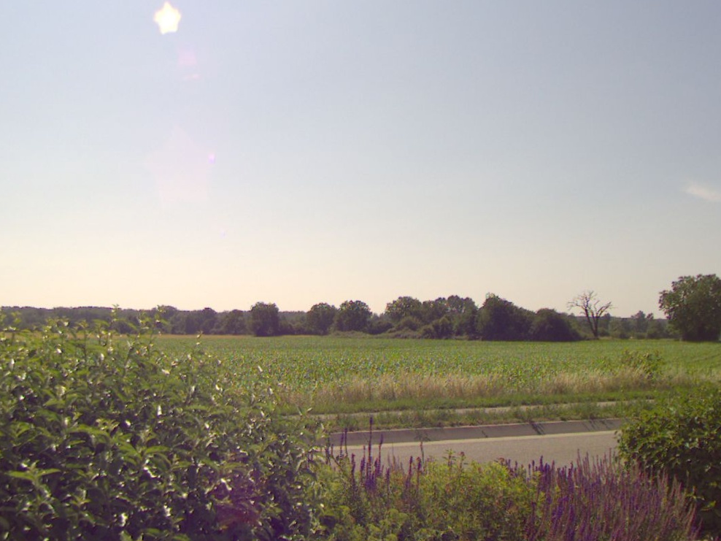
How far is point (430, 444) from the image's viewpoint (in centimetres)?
941

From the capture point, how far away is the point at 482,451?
9045 millimetres

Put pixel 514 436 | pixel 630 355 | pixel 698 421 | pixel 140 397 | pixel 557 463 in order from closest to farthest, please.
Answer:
pixel 140 397 < pixel 698 421 < pixel 557 463 < pixel 514 436 < pixel 630 355

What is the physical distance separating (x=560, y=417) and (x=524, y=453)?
3182 mm

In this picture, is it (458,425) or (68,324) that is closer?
(68,324)

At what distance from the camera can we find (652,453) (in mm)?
5809

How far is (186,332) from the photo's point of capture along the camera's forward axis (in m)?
2.61

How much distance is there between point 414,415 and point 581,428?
2.54m

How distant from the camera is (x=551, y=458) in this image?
8675mm

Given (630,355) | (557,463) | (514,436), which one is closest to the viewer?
(557,463)

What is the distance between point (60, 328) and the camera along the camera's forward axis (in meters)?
2.28

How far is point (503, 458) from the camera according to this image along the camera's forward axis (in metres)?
8.48

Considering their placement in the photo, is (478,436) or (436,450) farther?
(478,436)

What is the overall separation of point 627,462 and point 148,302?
3.94 meters

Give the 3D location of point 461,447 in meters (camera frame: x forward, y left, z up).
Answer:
(9.37, -1.24, -2.17)

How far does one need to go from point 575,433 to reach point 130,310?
9280 millimetres

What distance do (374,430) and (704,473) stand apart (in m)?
5.25

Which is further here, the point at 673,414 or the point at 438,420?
the point at 438,420

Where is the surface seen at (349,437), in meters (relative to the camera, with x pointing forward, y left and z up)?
(9.88, 0.16, -2.21)

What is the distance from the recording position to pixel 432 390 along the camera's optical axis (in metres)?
16.7

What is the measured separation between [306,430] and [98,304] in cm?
753

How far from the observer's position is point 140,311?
2600 millimetres

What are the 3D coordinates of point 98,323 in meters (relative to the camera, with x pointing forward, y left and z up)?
(2.45, 0.93, -0.18)
